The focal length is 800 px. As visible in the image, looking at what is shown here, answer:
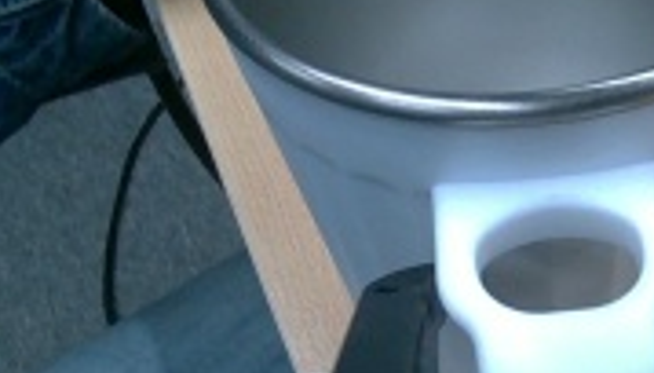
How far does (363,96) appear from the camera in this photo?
0.076 meters

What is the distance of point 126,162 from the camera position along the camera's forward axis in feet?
3.877

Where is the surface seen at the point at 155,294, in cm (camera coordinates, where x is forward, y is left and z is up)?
(102.3, 20.5, -13.5)

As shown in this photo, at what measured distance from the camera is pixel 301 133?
86 millimetres

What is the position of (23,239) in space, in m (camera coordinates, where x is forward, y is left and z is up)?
(1.133, 0.389, -0.074)

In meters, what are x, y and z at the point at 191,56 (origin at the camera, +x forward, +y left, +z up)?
(0.266, 0.040, 0.040)

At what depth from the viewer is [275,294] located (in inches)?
7.84

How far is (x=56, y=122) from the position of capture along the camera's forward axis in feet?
4.188

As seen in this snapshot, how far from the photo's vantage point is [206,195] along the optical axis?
43.57 inches

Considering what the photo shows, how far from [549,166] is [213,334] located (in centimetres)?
26.2

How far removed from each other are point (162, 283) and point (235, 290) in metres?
0.716

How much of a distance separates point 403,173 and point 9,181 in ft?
4.000

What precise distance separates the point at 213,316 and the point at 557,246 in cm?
26.3

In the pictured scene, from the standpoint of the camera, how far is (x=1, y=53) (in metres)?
0.277

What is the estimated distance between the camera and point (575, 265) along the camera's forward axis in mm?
82

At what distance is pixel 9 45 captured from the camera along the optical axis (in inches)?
10.90
